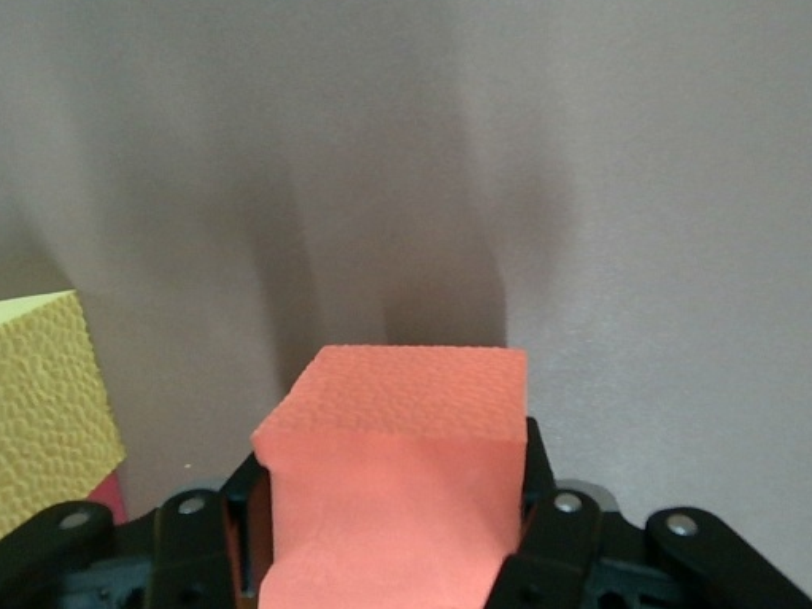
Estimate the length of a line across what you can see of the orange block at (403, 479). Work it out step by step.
Actual size ≈ 5.2 cm
Edges: (272, 479), (522, 479)
Apparent size = 522 - 272 = 250 px
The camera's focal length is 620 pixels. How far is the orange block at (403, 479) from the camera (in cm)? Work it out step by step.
Depth = focal length · actual size / apparent size = 620 · 5.2 / 250 = 12.9 cm
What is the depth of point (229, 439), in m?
0.20
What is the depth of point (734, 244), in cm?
18.5
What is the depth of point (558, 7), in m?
0.17
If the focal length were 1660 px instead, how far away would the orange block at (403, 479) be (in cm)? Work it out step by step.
Depth = focal length · actual size / apparent size = 1660 · 5.2 / 250 = 34.5 cm
